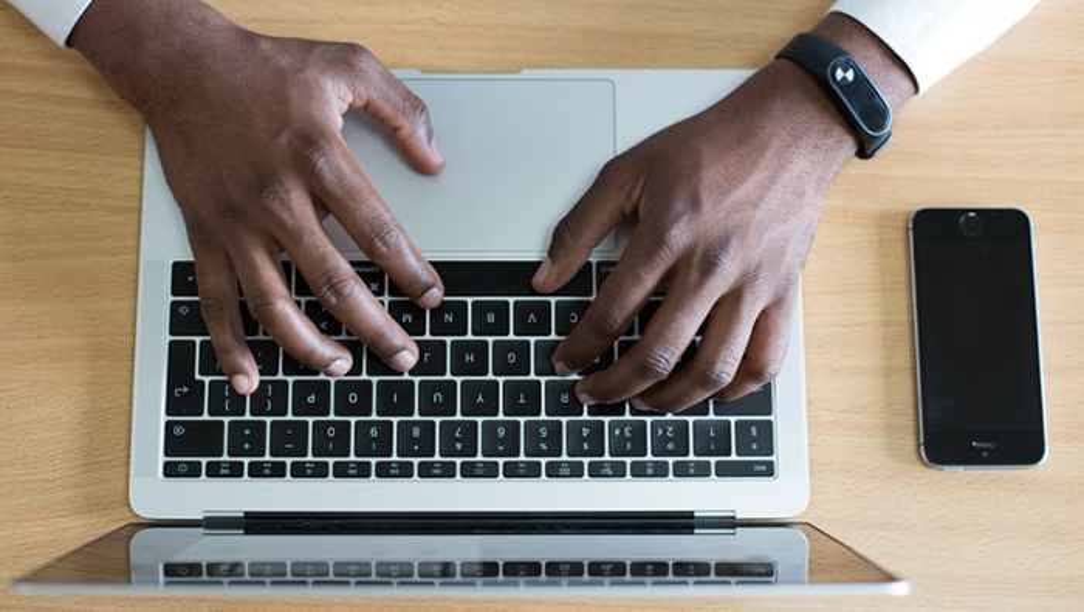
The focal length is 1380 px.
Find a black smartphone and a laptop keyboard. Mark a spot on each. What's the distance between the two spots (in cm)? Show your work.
Black smartphone: pixel (977, 338), depth: about 64.6 cm
Laptop keyboard: pixel (442, 397), depth: about 63.3 cm
Difference across the image: about 25.2 cm
Depth difference = 64.6 - 63.3 = 1.3 cm
Total distance = sqrt(difference across the image^2 + depth difference^2) = sqrt(25.2^2 + 1.3^2) = 25.2 cm
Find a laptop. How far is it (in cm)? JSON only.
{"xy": [463, 405], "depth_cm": 63.3}
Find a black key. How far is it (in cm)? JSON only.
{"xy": [502, 279], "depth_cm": 63.9}
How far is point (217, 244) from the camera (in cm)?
63.0
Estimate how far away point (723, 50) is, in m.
0.671
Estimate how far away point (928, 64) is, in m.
0.643
